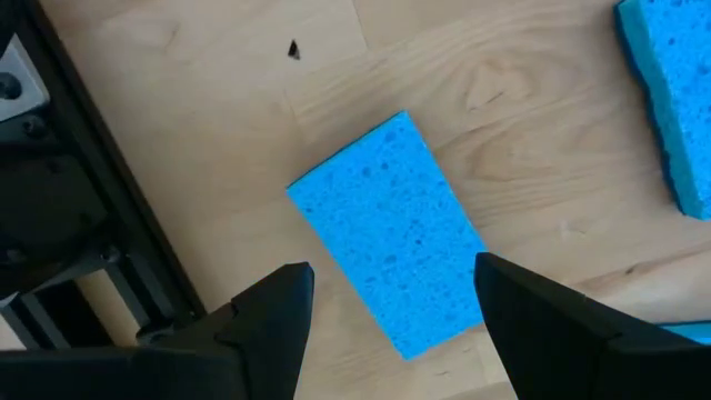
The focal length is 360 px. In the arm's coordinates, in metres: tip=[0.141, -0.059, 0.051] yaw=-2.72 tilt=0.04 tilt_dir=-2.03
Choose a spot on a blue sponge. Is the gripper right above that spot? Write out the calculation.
Blue sponge: at (376, 201)
Going straight down, the gripper lands at: (377, 207)
Offset right in the picture ≈ -0.001 m
Offset up in the picture ≈ 0.003 m
Picture right, in the arm's axes = (cos(yaw), sin(yaw)) = (cos(-2.72), sin(-2.72)) = (-0.912, -0.409)
Picture up, in the arm's axes = (-sin(yaw), cos(yaw)) = (0.409, -0.912)
Move = offset right × picture right + offset up × picture up = -0.001 × (-0.912, -0.409) + 0.003 × (0.409, -0.912) = (0.002, -0.002) m
Goal = tip + move = (0.141, -0.059) + (0.002, -0.002) = (0.143, -0.061) m
Length of the move = √(0.002² + (-0.002)²) = 0.003 m
Lined up (within 0.02 m)? 0.003 < 0.02, so yes
